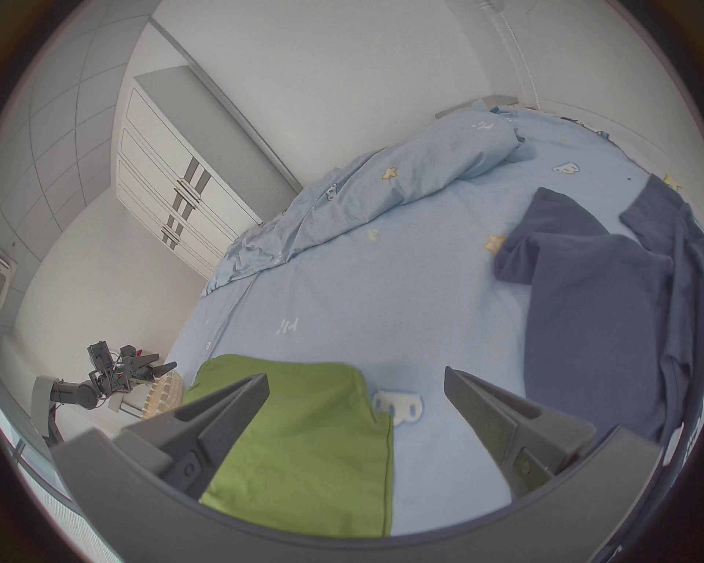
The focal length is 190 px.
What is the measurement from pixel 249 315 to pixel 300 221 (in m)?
0.28

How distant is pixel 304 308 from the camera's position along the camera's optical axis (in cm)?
32.5

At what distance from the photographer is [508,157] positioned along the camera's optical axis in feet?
0.80

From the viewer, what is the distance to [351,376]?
0.629ft

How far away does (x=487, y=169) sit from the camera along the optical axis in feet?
0.88

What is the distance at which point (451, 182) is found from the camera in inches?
12.34

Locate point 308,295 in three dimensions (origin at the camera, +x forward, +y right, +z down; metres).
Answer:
(0.343, -0.079, 0.025)

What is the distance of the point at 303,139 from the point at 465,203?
139.3 cm

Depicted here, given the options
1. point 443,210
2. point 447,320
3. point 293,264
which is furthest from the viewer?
point 293,264

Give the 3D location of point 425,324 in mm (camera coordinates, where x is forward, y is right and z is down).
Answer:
(185, 77, 44)

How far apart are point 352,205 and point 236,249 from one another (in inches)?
27.22

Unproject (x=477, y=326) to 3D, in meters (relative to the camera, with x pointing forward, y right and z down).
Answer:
(0.152, 0.117, 0.041)

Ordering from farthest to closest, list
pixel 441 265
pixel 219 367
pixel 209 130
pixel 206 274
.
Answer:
pixel 206 274 > pixel 209 130 > pixel 219 367 > pixel 441 265

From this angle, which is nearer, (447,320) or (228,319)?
(447,320)

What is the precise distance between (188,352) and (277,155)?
1464mm

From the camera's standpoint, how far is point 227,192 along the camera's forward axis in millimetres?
1033

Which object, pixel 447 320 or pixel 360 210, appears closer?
pixel 447 320

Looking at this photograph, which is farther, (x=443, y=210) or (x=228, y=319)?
(x=228, y=319)

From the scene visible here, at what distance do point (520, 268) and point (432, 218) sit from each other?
0.17 meters

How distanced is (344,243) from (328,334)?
8.21 inches

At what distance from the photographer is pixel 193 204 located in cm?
113.3

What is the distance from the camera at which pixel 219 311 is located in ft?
2.06

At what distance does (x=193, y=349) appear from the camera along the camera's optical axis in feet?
1.87
